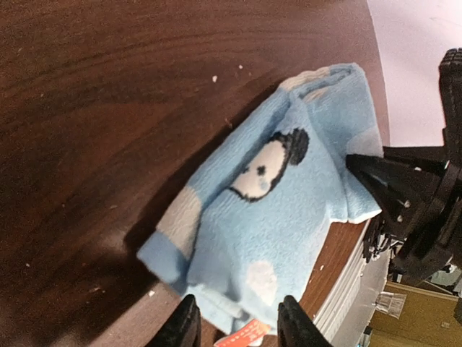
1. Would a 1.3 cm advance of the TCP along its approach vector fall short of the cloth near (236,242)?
Yes
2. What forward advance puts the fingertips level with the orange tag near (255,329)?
About 2.0 cm
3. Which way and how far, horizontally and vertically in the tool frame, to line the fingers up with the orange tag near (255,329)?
1.0 cm right and 5.3 cm down
